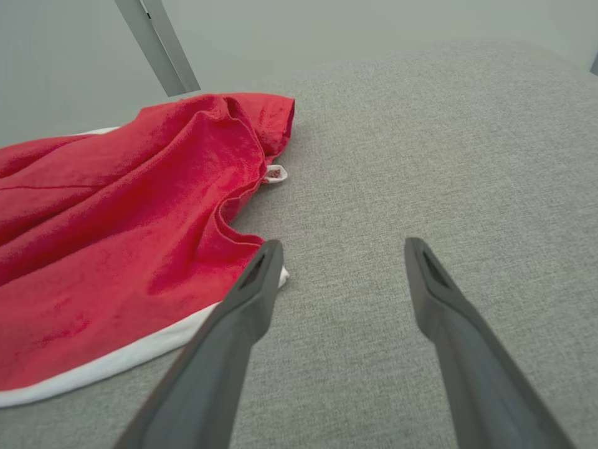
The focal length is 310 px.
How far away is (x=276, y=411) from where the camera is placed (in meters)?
0.14

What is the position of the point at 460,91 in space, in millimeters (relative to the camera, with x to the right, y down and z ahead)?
(146, -121, 263)

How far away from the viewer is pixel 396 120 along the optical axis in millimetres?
246

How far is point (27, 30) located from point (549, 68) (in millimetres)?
826

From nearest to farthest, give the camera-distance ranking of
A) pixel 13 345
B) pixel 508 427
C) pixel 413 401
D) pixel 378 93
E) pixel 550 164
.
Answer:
1. pixel 508 427
2. pixel 413 401
3. pixel 13 345
4. pixel 550 164
5. pixel 378 93

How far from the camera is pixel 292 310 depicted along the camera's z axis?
0.523ft

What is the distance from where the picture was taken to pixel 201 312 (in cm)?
15.9

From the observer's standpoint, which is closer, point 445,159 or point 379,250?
point 379,250

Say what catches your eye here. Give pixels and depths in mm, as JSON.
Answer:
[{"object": "shorts", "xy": [89, 249], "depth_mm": 186}]

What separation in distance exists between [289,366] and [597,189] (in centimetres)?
21.0

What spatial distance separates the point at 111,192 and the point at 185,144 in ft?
0.16

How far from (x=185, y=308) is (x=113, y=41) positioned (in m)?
0.66

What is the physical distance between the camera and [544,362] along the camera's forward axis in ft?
0.40

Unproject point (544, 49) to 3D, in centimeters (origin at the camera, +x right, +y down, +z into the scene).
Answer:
(28.1, -20.2, 31.7)

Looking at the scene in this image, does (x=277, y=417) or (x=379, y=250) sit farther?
(x=379, y=250)

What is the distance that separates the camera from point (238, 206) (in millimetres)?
187

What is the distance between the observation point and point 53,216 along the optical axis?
183 mm

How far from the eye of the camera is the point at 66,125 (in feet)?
1.23
